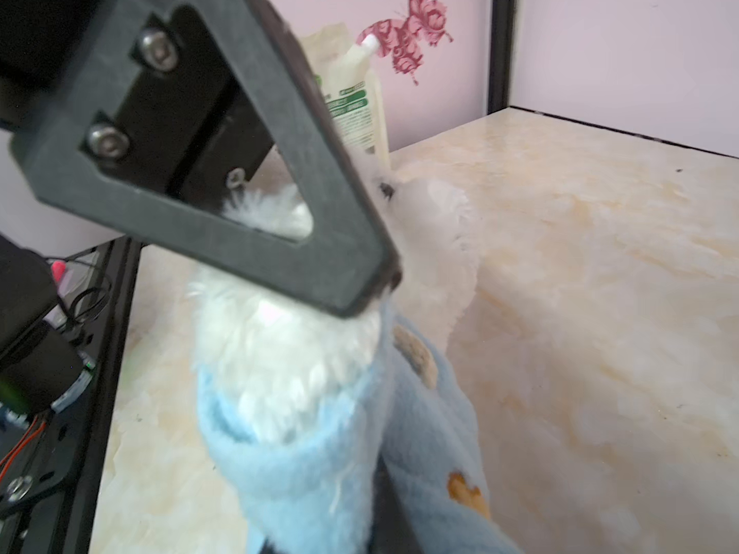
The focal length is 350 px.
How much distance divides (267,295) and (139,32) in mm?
55

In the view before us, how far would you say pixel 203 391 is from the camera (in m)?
0.063

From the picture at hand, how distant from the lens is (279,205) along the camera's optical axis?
0.231 feet

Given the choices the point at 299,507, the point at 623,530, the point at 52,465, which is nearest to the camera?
the point at 299,507

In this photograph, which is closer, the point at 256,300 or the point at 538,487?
the point at 256,300

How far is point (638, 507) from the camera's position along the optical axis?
0.667ft

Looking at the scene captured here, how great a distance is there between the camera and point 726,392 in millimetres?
242

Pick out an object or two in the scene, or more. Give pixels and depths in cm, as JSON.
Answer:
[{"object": "white fluffy limb", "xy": [287, 376], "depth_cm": 6.0}]

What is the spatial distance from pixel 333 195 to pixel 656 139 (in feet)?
2.137

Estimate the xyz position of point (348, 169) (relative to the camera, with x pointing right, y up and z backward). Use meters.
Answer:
(-0.004, 0.019, -0.063)

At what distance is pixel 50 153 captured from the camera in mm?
68

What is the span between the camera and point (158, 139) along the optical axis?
0.248 ft

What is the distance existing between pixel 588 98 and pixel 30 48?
2.343 ft

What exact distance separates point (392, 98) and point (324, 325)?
2.178 feet

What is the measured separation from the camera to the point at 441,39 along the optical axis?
632 mm

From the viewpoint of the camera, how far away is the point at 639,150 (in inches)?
19.11

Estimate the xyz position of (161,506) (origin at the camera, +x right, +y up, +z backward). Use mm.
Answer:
(-142, -146, -230)

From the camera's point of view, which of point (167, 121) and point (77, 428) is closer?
point (167, 121)
